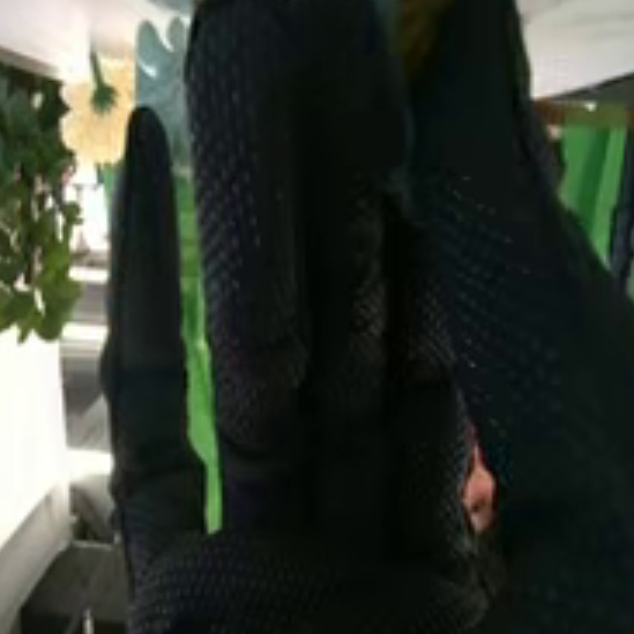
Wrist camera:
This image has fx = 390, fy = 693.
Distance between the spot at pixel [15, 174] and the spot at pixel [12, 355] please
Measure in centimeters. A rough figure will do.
Around 56 cm
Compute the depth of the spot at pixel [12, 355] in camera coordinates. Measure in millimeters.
Around 2075 mm
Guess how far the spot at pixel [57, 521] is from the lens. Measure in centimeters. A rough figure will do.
Around 236 cm
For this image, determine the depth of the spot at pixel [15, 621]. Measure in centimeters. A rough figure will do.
Around 204 cm
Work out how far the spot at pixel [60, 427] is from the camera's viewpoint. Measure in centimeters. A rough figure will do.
Around 241 cm
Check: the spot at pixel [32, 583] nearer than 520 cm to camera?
Yes
